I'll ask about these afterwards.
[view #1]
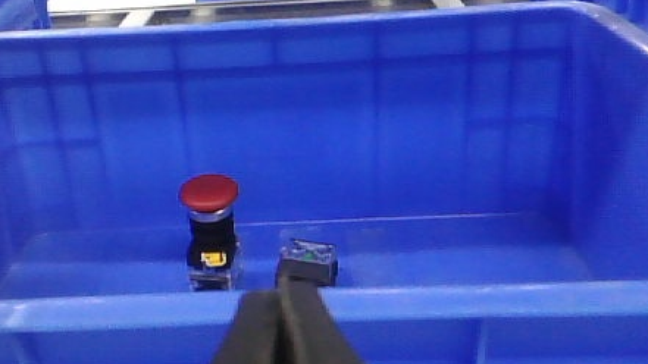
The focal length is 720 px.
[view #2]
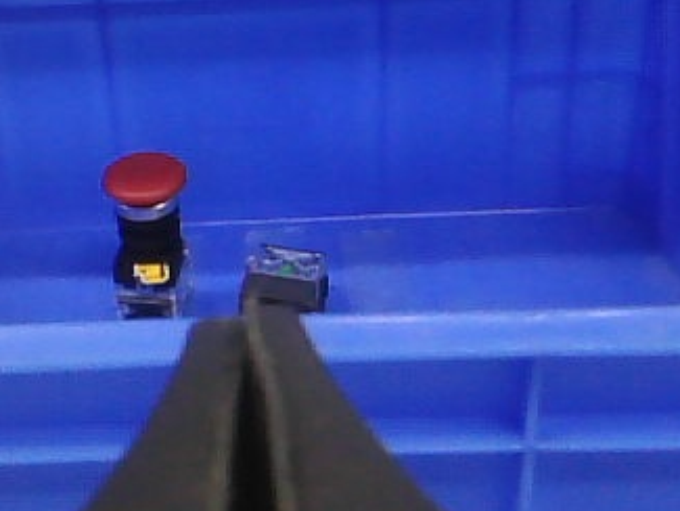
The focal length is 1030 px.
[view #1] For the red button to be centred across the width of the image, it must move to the right.
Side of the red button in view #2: left.
